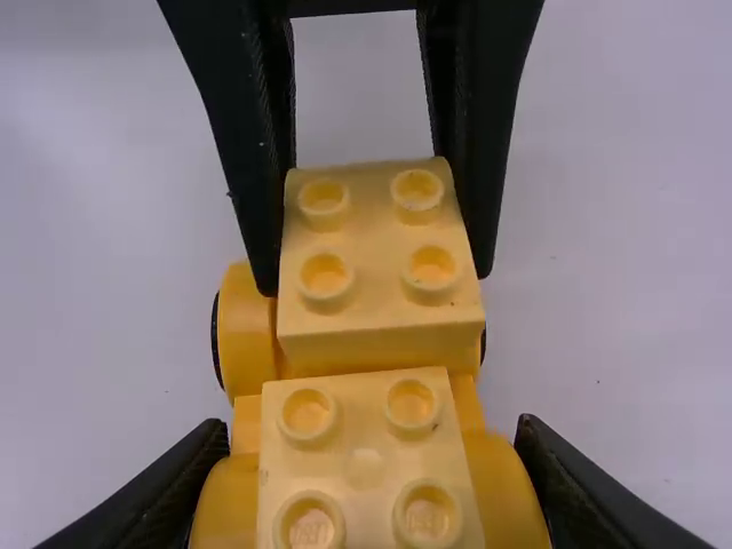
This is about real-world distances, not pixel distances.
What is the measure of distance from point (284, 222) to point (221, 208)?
0.086 m

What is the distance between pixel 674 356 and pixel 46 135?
248 mm

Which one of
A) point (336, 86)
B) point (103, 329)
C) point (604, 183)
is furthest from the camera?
point (336, 86)

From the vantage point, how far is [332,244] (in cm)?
8.2

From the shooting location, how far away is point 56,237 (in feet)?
0.507

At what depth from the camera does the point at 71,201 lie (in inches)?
6.52

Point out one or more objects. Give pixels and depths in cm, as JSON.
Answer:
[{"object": "held brick", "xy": [380, 263], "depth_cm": 7.9}]

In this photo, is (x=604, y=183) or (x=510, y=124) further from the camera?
(x=604, y=183)

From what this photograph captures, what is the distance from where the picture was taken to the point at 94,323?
0.434 feet

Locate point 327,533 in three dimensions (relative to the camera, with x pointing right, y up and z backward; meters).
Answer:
(-0.005, -0.035, -0.061)

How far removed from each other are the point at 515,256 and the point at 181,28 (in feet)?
0.367

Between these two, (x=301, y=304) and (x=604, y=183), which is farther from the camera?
(x=604, y=183)

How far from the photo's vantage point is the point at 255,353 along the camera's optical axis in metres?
0.088

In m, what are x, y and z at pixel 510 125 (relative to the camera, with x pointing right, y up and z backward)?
(0.024, 0.025, -0.073)

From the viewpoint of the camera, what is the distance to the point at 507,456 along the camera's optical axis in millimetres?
74

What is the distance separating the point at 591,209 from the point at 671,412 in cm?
7.2

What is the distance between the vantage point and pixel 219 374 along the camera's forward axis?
3.80 inches

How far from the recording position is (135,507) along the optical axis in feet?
0.198
